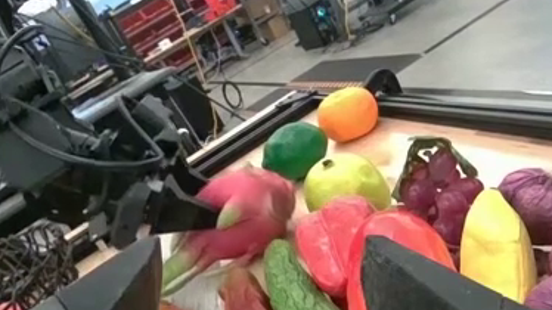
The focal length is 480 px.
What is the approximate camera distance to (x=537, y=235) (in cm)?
27.9

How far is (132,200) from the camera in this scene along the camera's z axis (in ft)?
1.248

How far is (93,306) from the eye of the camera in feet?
0.223

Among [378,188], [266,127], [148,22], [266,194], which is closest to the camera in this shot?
[378,188]

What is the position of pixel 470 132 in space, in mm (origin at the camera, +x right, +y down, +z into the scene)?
(190, -22, 507)

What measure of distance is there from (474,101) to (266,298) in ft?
1.023

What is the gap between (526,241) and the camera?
272mm

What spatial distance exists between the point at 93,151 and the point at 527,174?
32.0cm

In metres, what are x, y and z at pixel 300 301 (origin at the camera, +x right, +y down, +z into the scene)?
(0.016, 0.102, 0.336)

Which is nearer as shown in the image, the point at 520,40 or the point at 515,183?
the point at 515,183

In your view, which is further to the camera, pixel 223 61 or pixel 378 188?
pixel 223 61

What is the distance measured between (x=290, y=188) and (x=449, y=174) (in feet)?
0.679

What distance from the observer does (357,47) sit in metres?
4.356

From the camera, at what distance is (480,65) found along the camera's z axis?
2.965 m

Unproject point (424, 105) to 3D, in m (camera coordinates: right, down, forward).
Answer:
(0.168, -0.056, 0.582)

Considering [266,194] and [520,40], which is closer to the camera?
[266,194]

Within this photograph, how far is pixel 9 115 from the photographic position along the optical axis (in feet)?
1.177

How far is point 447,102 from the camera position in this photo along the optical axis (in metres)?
0.559

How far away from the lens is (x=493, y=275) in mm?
261

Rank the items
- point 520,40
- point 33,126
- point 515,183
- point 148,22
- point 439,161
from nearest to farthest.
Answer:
point 515,183, point 439,161, point 33,126, point 520,40, point 148,22

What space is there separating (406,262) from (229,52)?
519.7 centimetres

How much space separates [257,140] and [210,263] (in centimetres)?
35.4

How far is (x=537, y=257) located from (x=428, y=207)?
0.223ft
